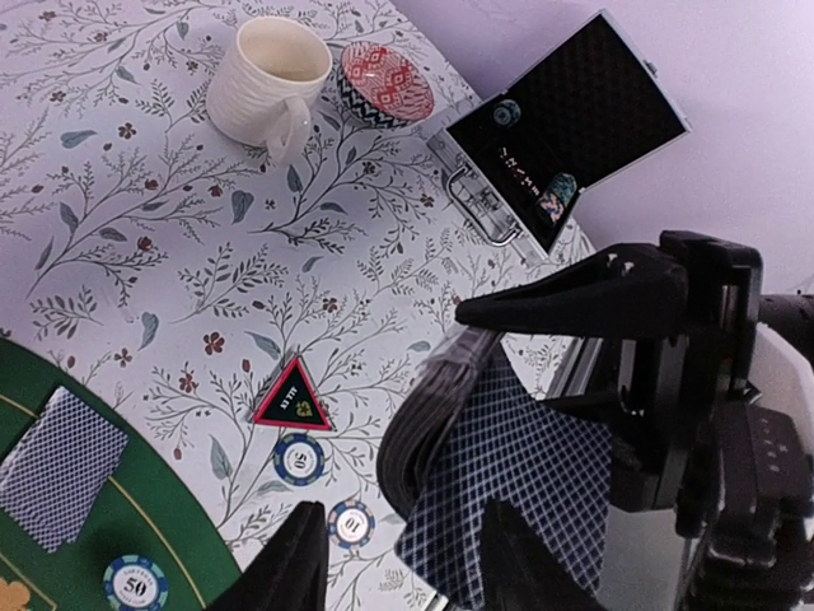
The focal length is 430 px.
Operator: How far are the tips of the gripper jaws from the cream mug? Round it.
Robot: 0.39 metres
